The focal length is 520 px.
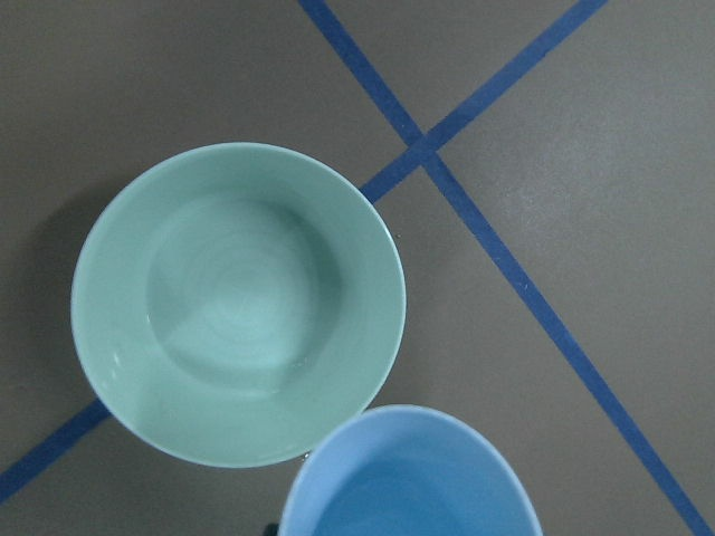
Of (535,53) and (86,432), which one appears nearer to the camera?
(86,432)

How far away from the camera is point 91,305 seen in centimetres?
18.1

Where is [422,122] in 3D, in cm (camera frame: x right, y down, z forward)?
(3.1, -6.8, 24.4)

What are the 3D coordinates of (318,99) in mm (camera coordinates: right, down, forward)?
(-17, -75, 232)

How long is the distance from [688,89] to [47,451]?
360mm

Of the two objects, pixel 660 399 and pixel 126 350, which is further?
pixel 660 399

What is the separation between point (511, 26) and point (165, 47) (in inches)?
6.36

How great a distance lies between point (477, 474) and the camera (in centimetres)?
16.0

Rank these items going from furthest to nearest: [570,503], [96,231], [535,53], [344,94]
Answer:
[570,503] → [535,53] → [344,94] → [96,231]

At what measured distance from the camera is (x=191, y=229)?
8.49 inches

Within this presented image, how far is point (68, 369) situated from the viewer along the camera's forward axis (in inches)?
8.45

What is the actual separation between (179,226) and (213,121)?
0.049 meters

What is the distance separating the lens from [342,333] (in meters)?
0.228

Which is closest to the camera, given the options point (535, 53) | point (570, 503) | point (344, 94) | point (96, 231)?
point (96, 231)

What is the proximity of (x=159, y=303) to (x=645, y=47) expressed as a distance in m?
0.274

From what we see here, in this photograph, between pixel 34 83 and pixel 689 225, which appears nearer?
pixel 34 83

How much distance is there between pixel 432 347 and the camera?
0.252 m

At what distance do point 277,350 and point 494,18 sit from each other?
18.9cm

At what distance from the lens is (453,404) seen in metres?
0.257

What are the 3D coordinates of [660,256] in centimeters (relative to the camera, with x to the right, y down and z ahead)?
(16.5, -0.5, 28.0)

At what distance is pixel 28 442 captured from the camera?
213 millimetres

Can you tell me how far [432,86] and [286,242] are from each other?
102 mm

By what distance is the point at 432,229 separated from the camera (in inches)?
9.79
